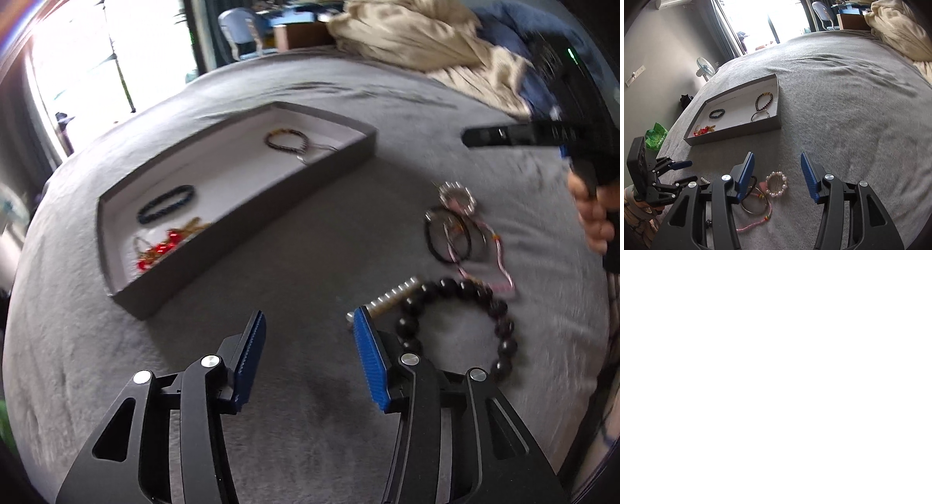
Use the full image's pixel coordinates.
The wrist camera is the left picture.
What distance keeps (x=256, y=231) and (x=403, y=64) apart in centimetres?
102.9

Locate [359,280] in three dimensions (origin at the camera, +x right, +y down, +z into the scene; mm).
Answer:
(33, 16, 157)

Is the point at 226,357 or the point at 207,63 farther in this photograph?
the point at 207,63

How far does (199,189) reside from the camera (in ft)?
0.774

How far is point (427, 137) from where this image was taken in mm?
284

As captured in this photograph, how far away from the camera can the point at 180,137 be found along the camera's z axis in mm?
352

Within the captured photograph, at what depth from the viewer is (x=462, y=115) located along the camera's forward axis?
38.2cm

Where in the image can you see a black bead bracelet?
(485, 310)

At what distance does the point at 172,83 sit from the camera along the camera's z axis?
1.659 meters

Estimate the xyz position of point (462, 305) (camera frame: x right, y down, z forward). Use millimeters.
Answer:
(103, 33, 135)

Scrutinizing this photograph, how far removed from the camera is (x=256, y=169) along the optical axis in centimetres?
25.0

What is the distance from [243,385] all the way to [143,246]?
0.192 metres

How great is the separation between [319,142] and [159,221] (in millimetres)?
213

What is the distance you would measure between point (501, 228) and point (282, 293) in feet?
0.695

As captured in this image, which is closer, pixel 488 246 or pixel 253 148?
pixel 488 246

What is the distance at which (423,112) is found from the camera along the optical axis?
35.7 centimetres

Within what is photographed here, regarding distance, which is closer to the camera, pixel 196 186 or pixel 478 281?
pixel 478 281

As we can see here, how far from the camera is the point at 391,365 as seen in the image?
0.233 feet
